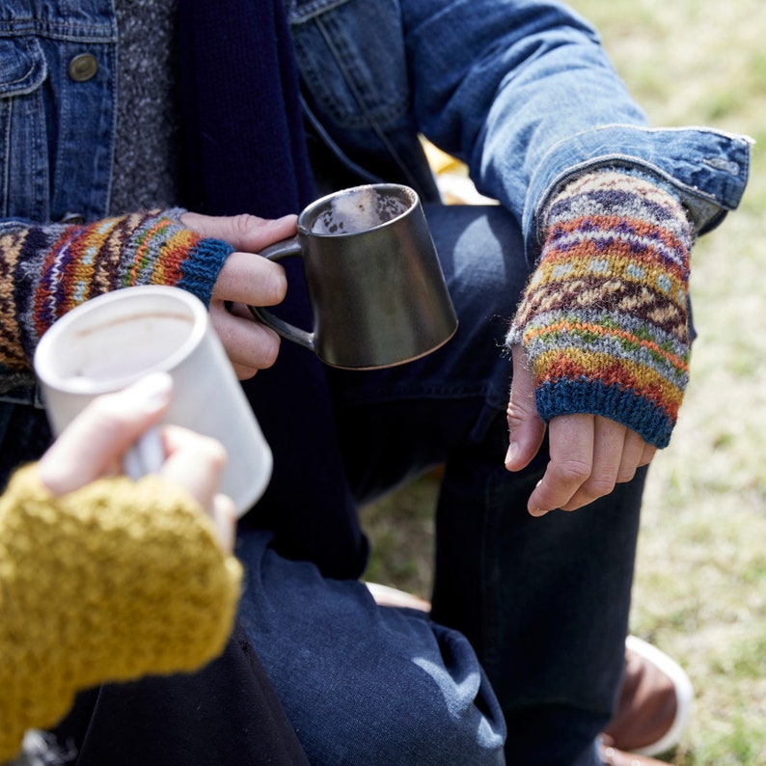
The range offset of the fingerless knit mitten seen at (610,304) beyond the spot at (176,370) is 141 mm.
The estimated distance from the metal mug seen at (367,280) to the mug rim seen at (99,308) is 168 mm.
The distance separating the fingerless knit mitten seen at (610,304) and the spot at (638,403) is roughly 57 mm.
